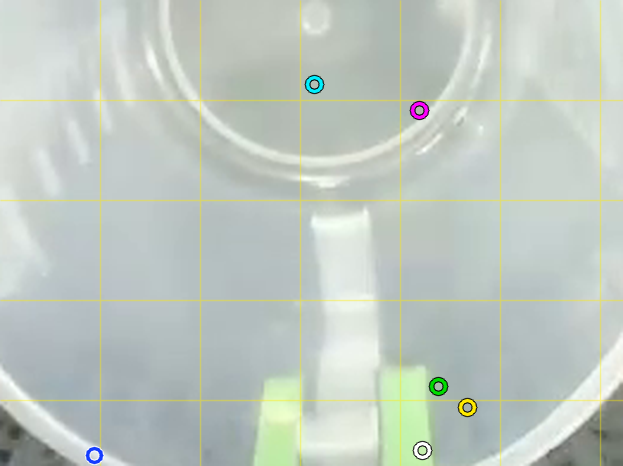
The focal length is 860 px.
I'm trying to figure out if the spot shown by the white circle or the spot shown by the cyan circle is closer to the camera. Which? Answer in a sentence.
Of the spot shown by the cyan circle and the spot shown by the white circle, the one nearer the lens is the spot shown by the white circle.
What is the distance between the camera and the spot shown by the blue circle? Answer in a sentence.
The distance between the camera and the spot shown by the blue circle comes out to 11.3 cm.
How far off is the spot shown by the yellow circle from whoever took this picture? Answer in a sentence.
The spot shown by the yellow circle has a depth from the camera of 12.8 cm.
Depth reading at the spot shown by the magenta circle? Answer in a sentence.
Seen from the camera, the spot shown by the magenta circle lies at a depth of 23.0 cm.
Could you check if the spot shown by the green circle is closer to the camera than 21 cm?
yes
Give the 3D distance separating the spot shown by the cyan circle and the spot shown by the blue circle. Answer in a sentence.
Measured point to point, the spot shown by the cyan circle and the spot shown by the blue circle are 14.4 cm apart.
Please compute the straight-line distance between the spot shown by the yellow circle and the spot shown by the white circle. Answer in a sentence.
The Euclidean distance from the spot shown by the yellow circle to the spot shown by the white circle measures 1.1 cm.
